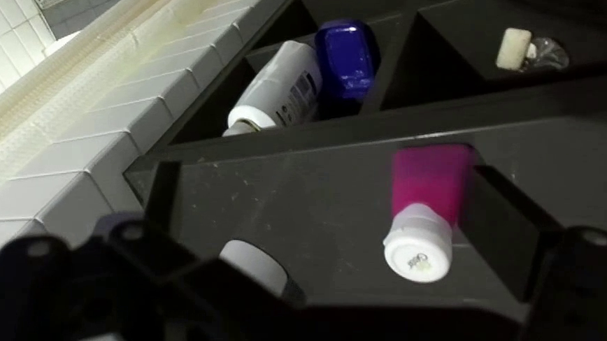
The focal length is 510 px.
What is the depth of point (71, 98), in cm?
73.6
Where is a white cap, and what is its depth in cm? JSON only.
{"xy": [419, 238], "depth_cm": 30.5}
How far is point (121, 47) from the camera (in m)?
0.842
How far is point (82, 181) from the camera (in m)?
0.528
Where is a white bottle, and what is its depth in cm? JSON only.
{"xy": [276, 102], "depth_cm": 60.6}
